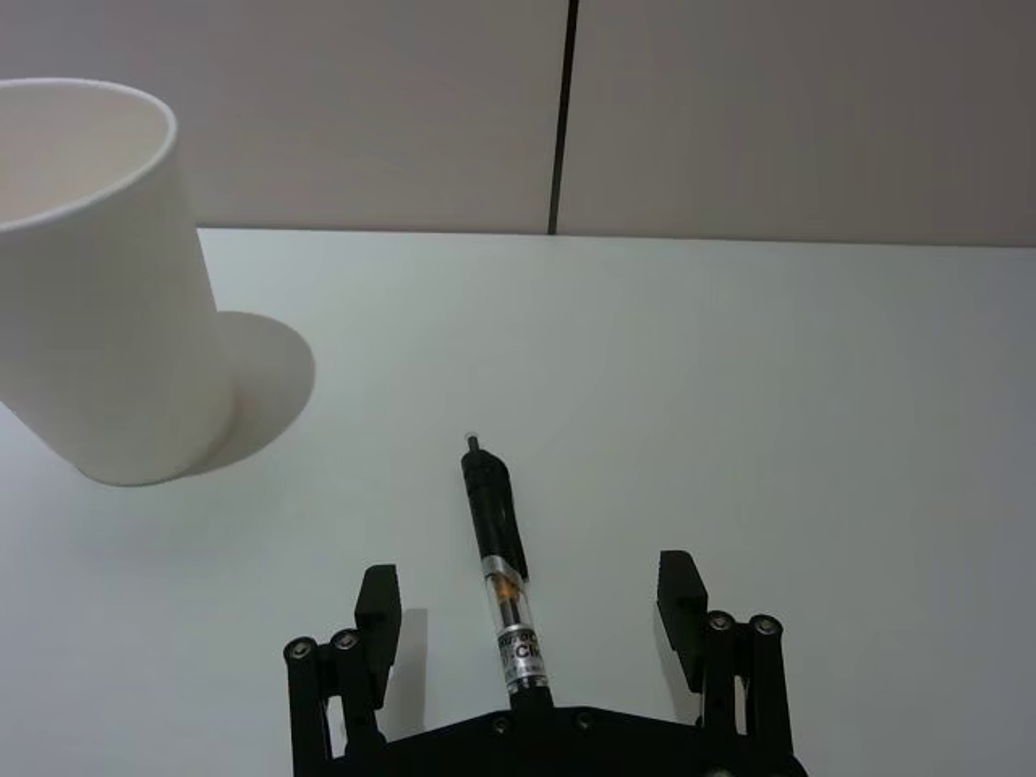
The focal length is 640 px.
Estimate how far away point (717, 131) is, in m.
0.304
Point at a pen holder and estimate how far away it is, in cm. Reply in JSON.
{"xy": [107, 292], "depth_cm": 16.9}
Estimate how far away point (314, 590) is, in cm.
21.0
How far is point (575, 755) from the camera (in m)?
0.108
